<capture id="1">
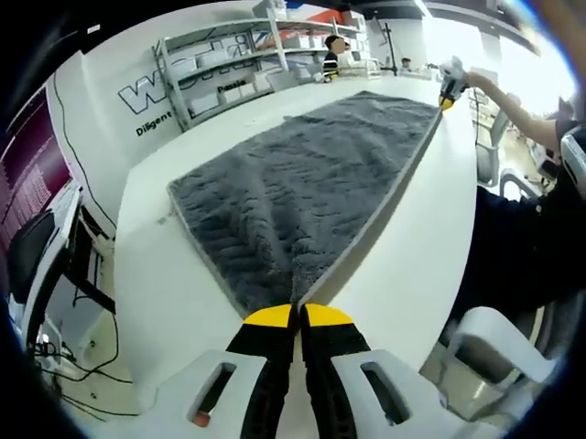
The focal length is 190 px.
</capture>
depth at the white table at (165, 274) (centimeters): 17.3
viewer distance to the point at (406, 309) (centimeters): 10.8
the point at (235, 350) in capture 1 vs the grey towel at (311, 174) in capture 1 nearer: point at (235, 350) in capture 1
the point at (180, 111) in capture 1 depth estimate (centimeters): 185.9
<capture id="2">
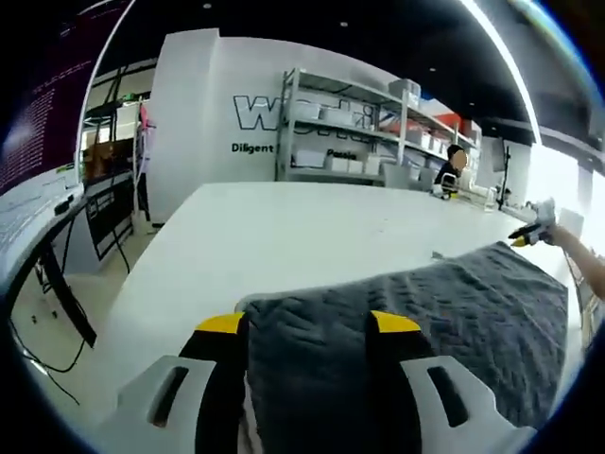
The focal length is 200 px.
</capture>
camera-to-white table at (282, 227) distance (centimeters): 40.1
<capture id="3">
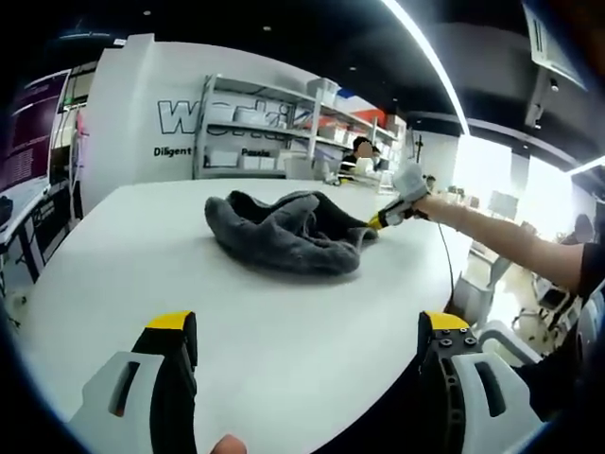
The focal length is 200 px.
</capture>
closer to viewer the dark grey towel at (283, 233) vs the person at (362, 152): dark grey towel
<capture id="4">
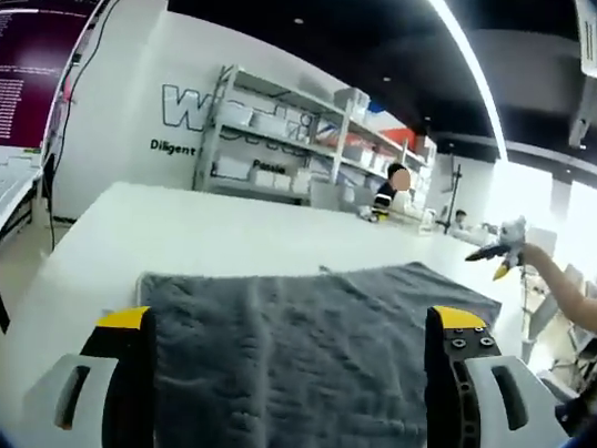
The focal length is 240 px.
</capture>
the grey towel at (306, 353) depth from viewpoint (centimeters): 22.1
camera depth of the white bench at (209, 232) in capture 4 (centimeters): 53.2
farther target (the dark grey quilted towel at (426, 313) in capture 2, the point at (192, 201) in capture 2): point at (192, 201) in capture 2
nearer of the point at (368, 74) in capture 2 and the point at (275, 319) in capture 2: point at (275, 319) in capture 2
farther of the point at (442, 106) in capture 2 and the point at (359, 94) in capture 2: point at (442, 106) in capture 2
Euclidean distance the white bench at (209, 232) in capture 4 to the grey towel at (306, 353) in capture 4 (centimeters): 39.8
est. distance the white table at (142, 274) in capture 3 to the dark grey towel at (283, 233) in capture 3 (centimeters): 22.6
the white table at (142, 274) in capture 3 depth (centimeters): 21.1
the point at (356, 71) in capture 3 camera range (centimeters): 266.0
